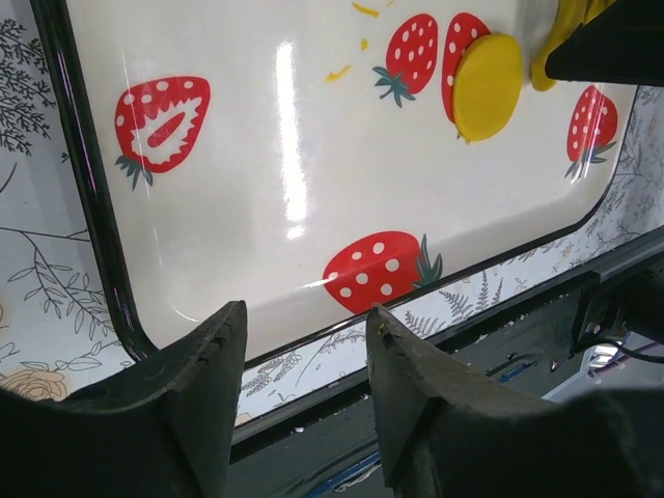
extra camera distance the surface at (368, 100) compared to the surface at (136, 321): 0.044 meters
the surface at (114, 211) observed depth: 0.150 meters
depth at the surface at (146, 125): 0.152 meters
